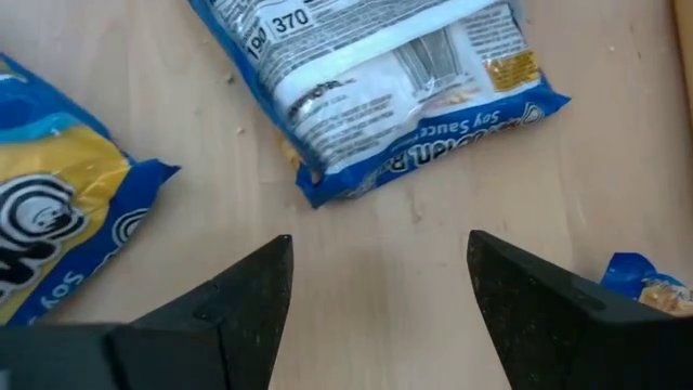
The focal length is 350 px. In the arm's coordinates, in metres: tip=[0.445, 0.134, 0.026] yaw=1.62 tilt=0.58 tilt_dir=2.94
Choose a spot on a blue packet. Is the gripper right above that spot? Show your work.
Blue packet: at (383, 88)
Where the gripper would land: (358, 256)
Error right in the image ≈ 0.005 m
Error up in the image ≈ 0.060 m
Image right, in the arm's axes = (cos(yaw), sin(yaw)) = (cos(1.62), sin(1.62)) = (-0.049, 0.999)
Image up, in the arm's axes = (-sin(yaw), cos(yaw)) = (-0.999, -0.049)
Move = error right × image right + error up × image up = 0.005 × (-0.049, 0.999) + 0.060 × (-0.999, -0.049) = (-0.060, 0.002) m
New position = tip + move = (0.445, 0.134) + (-0.060, 0.002) = (0.385, 0.136) m
Distance to move = √((-0.060)² + 0.002²) = 0.060 m
Lined up (within 0.02 m)? 0.060 ≥ 0.02, so no
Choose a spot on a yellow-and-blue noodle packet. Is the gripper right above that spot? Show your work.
Yellow-and-blue noodle packet: at (78, 191)
Where the gripper would land: (358, 256)
Error right in the image ≈ -0.089 m
Error up in the image ≈ 0.017 m
Image right, in the arm's axes = (cos(yaw), sin(yaw)) = (cos(1.62), sin(1.62)) = (-0.049, 0.999)
Image up, in the arm's axes = (-sin(yaw), cos(yaw)) = (-0.999, -0.049)
Move = error right × image right + error up × image up = -0.089 × (-0.049, 0.999) + 0.017 × (-0.999, -0.049) = (-0.013, -0.090) m
New position = tip + move = (0.445, 0.134) + (-0.013, -0.090) = (0.432, 0.044) m
Distance to move = √((-0.013)² + (-0.090)²) = 0.091 m
Lined up (within 0.02 m)? 0.091 ≥ 0.02, so no
